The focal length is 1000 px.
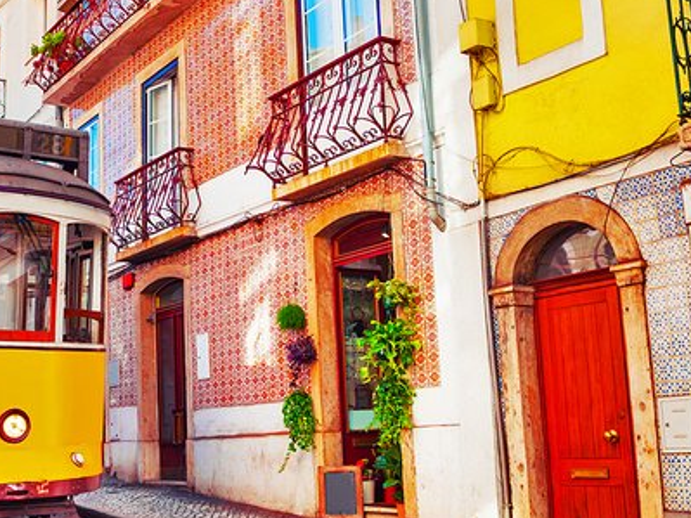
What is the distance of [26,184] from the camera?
823 centimetres

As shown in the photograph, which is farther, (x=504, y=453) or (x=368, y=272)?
(x=368, y=272)

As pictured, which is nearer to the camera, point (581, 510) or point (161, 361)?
point (581, 510)

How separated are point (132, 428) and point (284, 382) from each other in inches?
158

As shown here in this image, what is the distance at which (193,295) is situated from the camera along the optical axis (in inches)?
496

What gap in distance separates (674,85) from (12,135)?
5.74 meters

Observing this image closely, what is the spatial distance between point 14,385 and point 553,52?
16.2ft

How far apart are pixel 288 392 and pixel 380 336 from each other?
1.89m

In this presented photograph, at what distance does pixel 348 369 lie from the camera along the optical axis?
10554 millimetres

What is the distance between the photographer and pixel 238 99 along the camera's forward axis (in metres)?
11.8

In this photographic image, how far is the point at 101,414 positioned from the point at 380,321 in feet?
9.59

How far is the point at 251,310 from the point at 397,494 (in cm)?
296

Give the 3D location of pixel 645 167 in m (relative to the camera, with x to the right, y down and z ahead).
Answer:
(2.07, -0.64, 6.93)

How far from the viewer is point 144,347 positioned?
45.2 feet

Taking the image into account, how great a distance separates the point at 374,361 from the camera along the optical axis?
921 centimetres

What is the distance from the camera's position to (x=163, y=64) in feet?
44.4

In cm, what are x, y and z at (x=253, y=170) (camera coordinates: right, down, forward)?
(-105, -101, 1138)

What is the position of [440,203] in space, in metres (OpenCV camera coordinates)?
(0.83, -0.48, 8.71)

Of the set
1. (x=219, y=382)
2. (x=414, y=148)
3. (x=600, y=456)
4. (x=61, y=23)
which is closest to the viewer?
(x=600, y=456)

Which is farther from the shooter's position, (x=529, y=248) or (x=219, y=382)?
(x=219, y=382)

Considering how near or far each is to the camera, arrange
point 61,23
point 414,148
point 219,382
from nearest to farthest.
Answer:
point 414,148 < point 219,382 < point 61,23

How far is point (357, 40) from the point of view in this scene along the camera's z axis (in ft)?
33.2

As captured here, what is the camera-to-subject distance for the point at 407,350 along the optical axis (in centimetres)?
904
